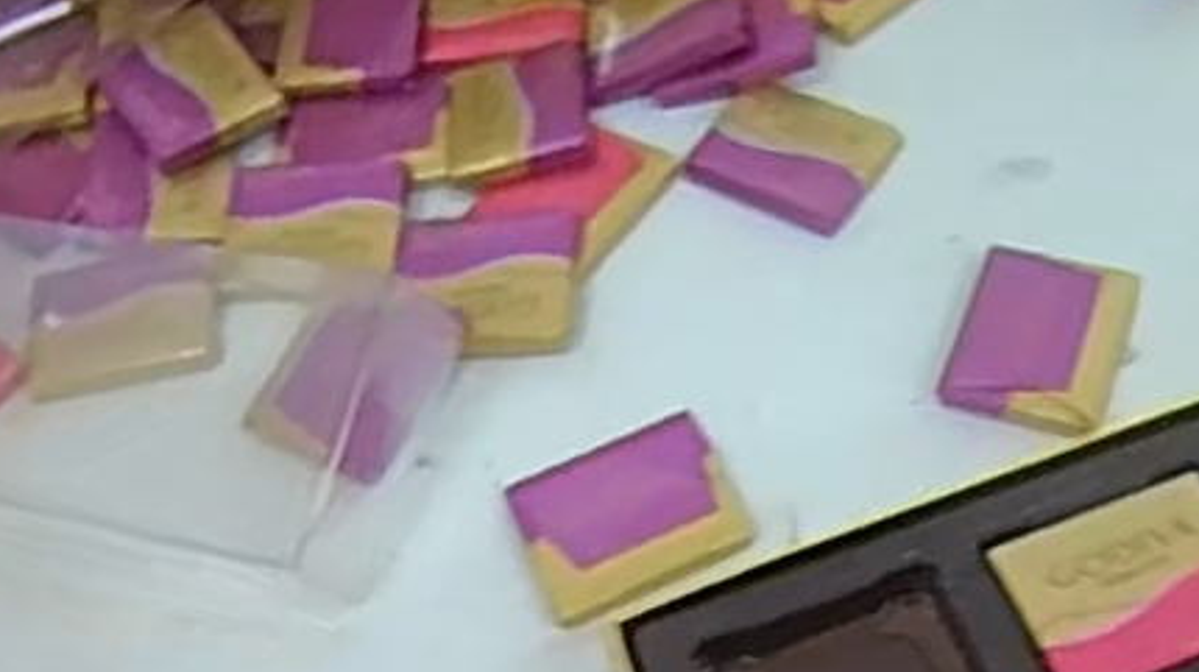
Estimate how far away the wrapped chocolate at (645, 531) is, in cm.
32.4
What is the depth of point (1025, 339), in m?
0.340
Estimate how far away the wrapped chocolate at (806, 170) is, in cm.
38.0
